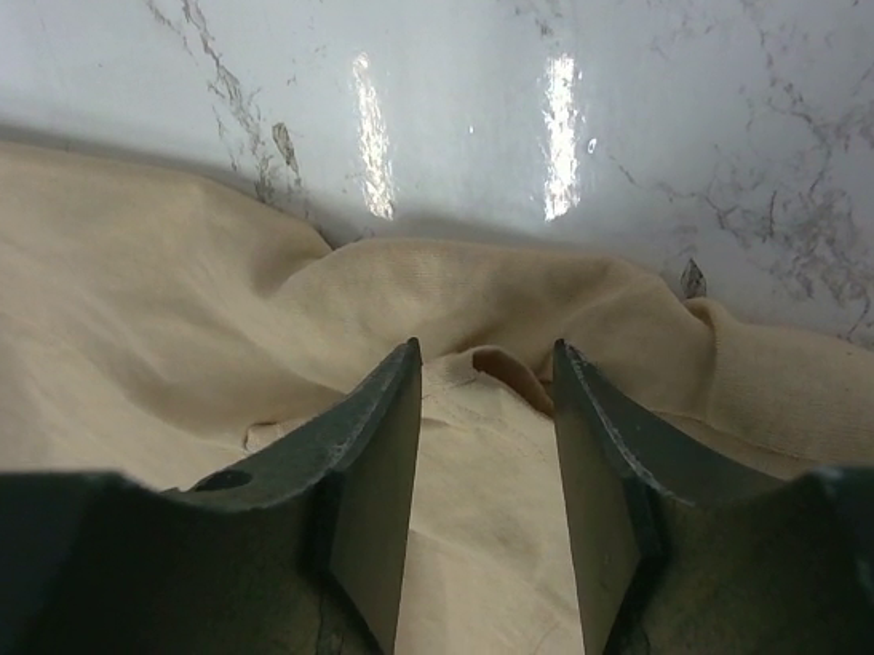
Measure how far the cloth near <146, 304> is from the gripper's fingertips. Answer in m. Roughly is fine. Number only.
0.16

